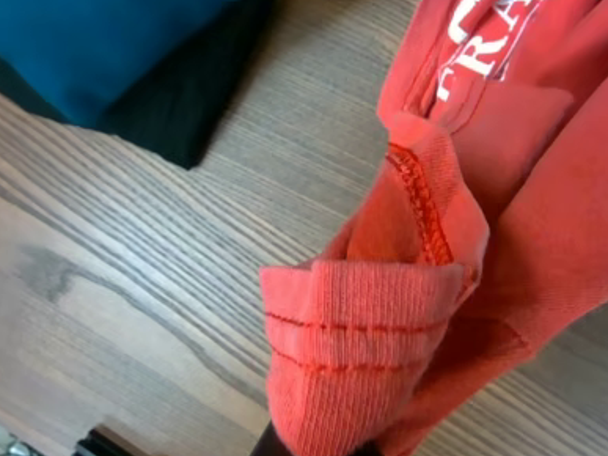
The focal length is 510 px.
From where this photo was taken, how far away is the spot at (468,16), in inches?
9.8
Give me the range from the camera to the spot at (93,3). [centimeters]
22.5
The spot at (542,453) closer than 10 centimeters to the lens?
No.
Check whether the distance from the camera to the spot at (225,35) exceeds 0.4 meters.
No.
